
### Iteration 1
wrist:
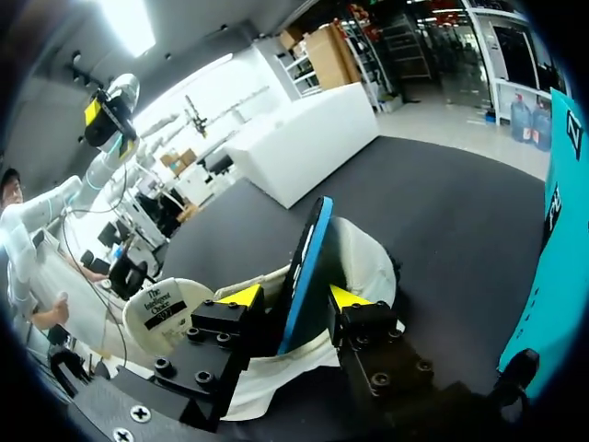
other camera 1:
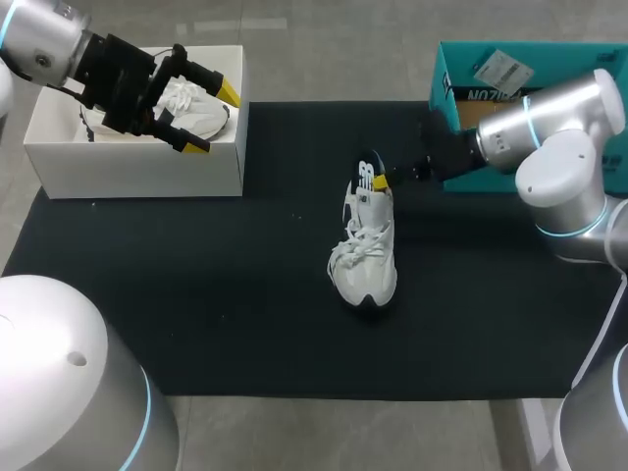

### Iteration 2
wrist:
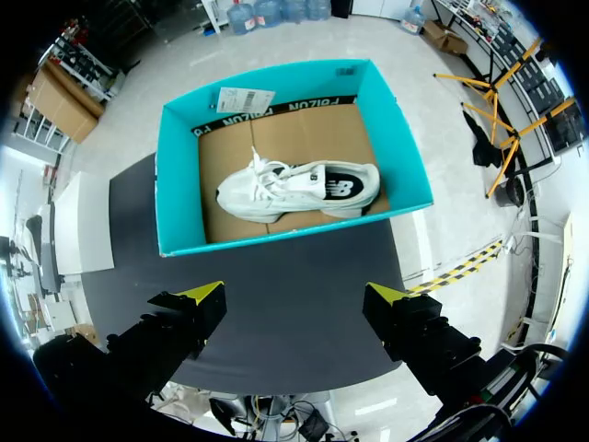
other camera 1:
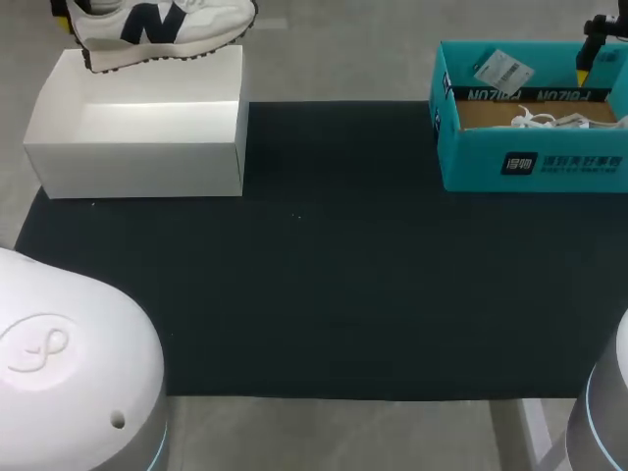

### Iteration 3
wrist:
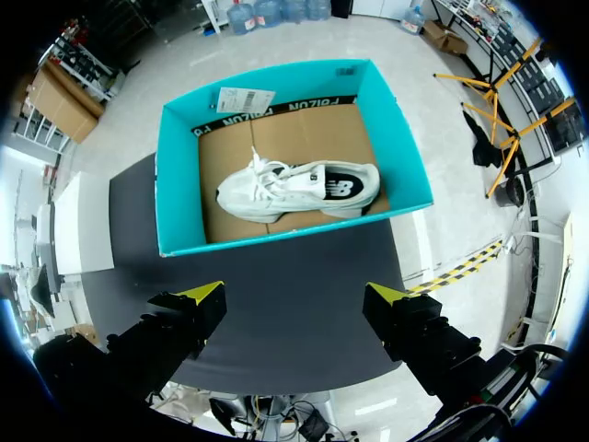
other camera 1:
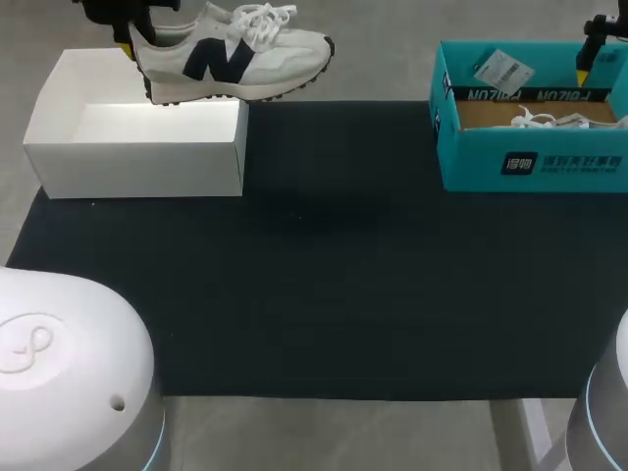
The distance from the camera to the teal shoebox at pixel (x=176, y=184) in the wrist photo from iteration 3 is 1.0 ft.
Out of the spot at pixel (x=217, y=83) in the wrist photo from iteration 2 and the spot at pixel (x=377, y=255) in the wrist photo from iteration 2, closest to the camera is the spot at pixel (x=217, y=83) in the wrist photo from iteration 2.
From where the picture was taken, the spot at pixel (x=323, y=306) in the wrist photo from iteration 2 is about 1.2 ft away.
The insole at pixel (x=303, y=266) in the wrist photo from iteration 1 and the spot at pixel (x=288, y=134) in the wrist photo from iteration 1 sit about 0.9 ft from each other.
